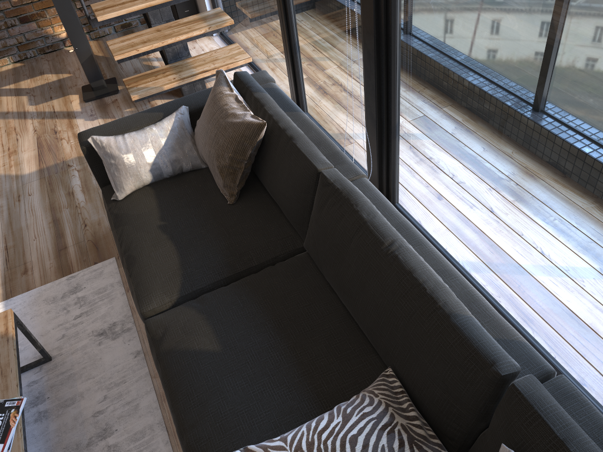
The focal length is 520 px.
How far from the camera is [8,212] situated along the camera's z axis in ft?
10.1

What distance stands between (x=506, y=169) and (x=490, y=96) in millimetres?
249

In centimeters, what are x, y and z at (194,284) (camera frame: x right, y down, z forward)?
(-41, 19, 201)

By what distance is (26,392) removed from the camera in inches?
85.0

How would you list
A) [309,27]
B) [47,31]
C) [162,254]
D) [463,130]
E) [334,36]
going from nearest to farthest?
[463,130]
[162,254]
[334,36]
[309,27]
[47,31]

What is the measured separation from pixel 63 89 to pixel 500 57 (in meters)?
3.62

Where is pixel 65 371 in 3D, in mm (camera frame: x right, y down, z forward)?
(-999, 583, 2212)

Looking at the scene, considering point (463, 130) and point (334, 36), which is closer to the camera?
point (463, 130)

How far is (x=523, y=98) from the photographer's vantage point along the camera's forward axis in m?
1.55

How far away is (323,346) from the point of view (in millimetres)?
1718

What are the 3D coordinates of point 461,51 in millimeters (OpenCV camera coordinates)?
(528, -604, 1726)

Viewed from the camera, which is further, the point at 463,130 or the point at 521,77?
the point at 463,130

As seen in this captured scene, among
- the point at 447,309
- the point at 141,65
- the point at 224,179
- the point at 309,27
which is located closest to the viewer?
the point at 447,309

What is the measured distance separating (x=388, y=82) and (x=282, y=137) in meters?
0.52

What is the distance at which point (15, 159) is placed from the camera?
11.4 ft

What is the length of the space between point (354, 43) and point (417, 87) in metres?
0.50

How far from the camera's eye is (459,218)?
215 centimetres

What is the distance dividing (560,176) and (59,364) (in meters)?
2.07

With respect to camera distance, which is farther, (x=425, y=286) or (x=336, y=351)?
(x=336, y=351)

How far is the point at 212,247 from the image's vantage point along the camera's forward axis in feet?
6.95

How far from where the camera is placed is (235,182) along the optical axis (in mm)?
2280

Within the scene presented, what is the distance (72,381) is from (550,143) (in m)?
2.00

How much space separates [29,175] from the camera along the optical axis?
3.32m
